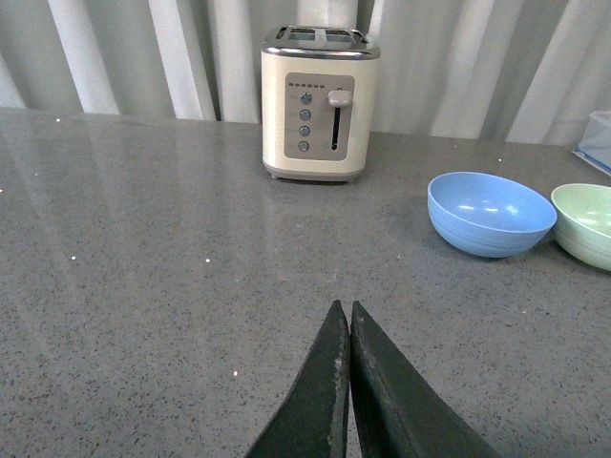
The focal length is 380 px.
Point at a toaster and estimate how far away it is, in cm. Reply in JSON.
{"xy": [319, 71], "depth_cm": 44.9}
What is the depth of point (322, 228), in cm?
45.3
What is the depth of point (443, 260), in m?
0.411
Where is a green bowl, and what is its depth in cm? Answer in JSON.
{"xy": [582, 229], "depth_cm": 38.5}
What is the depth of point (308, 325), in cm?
32.7
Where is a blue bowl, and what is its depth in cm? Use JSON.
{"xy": [489, 215], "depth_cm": 45.9}
